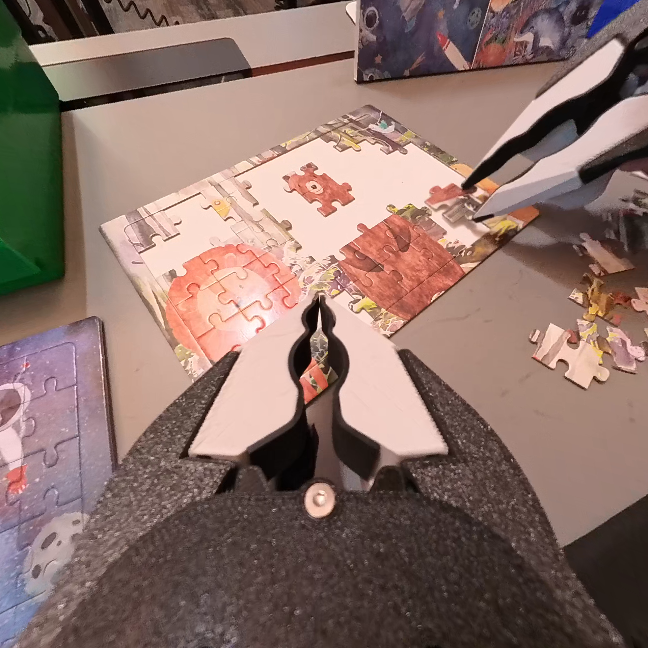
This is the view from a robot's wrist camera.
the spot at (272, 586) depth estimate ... 4.1 centimeters.
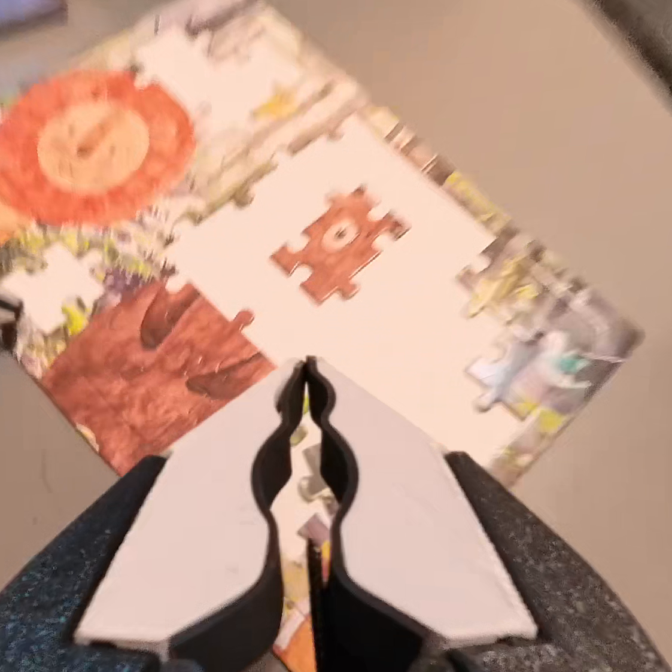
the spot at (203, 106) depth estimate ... 26.6 centimeters.
